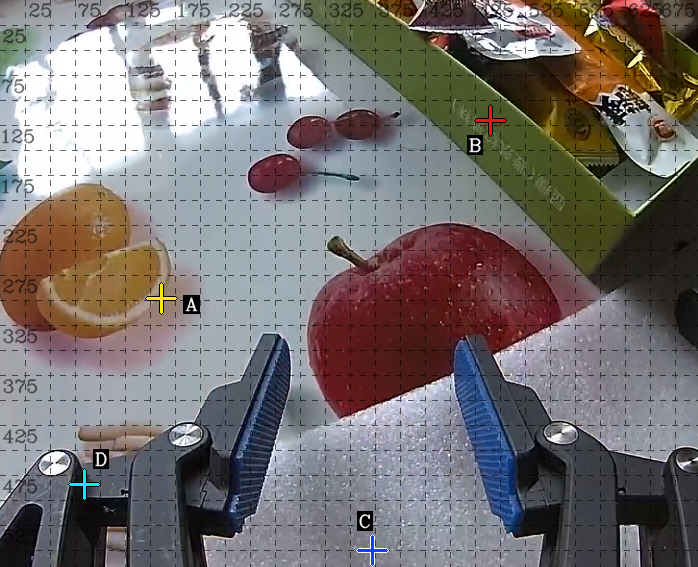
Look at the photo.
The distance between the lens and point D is 2.7 inches.
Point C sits 4.1 inches from the camera.
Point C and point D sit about 2.8 inches from each other.
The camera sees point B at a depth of 5.9 inches.
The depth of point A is 5.7 inches.
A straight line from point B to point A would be 5.1 inches long.
